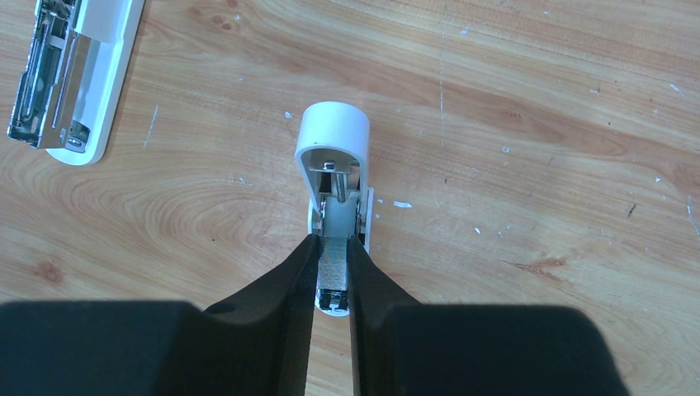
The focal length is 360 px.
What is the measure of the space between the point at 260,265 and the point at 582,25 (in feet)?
0.614

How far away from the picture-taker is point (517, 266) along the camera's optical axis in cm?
17.2

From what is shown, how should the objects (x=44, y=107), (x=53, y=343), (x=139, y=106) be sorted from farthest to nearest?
(x=139, y=106), (x=44, y=107), (x=53, y=343)

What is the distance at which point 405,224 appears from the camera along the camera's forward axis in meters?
0.174

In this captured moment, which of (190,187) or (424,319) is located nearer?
(424,319)

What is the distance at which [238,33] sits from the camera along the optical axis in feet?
0.551

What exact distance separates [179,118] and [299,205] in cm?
7.4

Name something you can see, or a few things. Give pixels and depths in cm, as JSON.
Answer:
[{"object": "ribbed grey strip", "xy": [333, 271], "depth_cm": 14.8}]

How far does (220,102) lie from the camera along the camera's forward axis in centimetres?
17.3

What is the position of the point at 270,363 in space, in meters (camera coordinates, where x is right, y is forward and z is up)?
(-0.012, 0.054, -0.026)

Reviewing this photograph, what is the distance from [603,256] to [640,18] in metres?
0.107

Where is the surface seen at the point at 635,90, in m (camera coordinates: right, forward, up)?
(0.128, 0.155, 0.047)

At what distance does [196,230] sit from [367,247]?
90mm

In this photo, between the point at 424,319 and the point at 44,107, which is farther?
the point at 44,107

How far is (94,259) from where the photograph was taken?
19.3 centimetres

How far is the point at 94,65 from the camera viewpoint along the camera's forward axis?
0.160m

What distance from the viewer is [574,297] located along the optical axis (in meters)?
0.171

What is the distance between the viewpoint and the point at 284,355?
6.5 centimetres
